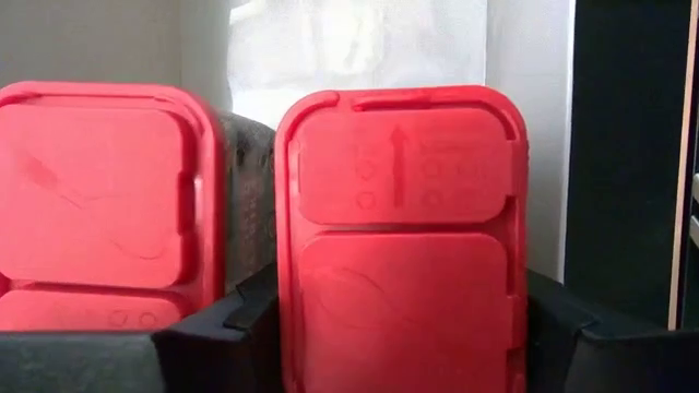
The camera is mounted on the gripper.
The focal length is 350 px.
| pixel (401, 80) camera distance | 6 in |
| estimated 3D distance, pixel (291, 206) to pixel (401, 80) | 4 in |
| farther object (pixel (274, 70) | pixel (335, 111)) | pixel (274, 70) |
